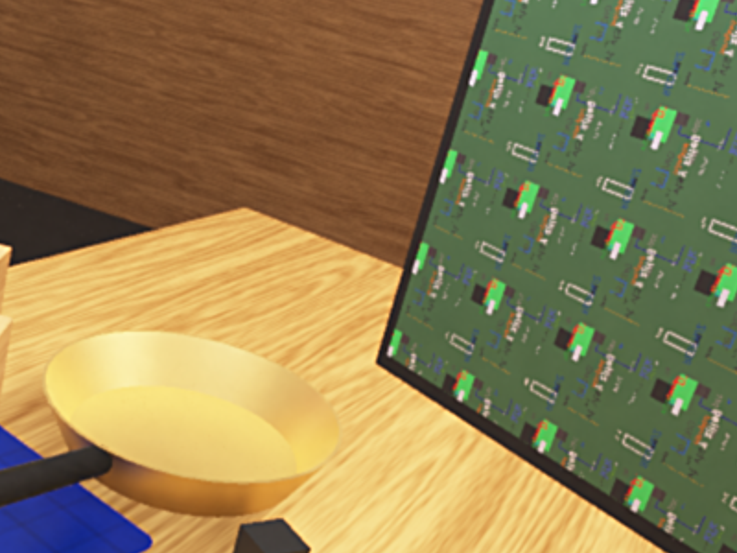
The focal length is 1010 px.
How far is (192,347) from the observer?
88.7cm

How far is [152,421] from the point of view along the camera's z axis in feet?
2.66

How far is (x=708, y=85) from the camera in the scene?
0.54 meters

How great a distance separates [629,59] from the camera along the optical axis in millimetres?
569

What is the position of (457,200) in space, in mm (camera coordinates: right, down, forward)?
(55, -48, 651)

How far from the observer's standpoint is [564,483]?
2.002 feet

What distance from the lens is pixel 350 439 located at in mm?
888

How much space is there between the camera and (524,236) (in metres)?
0.62

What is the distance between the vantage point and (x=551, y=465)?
615mm

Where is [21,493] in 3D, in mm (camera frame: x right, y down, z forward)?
(-209, 131, 587)

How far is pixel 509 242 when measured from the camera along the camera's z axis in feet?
2.06

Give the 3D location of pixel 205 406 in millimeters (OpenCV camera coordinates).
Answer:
(-141, 113, 860)
